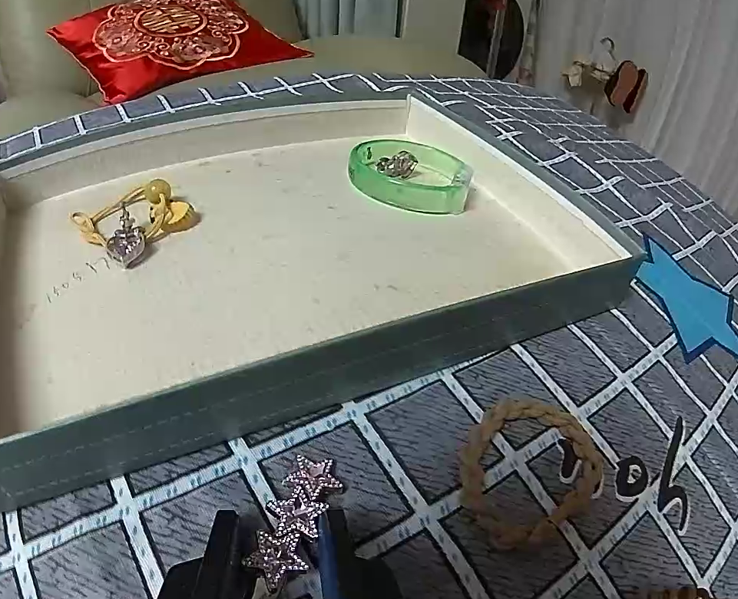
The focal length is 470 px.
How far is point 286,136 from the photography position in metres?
0.303

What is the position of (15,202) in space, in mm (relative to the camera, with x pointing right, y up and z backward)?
(-202, 70, -222)

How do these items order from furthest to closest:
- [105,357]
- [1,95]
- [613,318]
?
[1,95] → [613,318] → [105,357]

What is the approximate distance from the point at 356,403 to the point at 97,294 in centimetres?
11.5

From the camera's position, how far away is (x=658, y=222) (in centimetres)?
33.8

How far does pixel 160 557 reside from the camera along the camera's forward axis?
10.5 centimetres

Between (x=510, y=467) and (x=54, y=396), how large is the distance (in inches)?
6.23

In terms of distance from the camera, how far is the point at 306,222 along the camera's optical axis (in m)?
0.229

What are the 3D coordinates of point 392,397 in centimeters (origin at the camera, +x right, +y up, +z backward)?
(0.8, -3.3, -15.9)

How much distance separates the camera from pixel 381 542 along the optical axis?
119 mm

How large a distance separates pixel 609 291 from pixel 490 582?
5.81 inches

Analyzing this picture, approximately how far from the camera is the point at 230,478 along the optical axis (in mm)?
127

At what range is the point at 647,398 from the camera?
0.183 metres

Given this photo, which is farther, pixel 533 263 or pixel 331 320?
pixel 533 263

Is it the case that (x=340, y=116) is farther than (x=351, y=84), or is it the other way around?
(x=351, y=84)

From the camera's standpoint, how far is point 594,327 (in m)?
0.212

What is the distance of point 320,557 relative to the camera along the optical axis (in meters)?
0.097

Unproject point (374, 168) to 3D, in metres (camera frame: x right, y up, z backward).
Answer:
(0.005, 0.077, -0.272)

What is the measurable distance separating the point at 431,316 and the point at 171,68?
807 mm

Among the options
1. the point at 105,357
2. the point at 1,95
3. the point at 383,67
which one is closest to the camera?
the point at 105,357

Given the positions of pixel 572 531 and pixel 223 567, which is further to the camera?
pixel 572 531

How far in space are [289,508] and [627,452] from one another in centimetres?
13.0

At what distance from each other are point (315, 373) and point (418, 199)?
14.5 centimetres
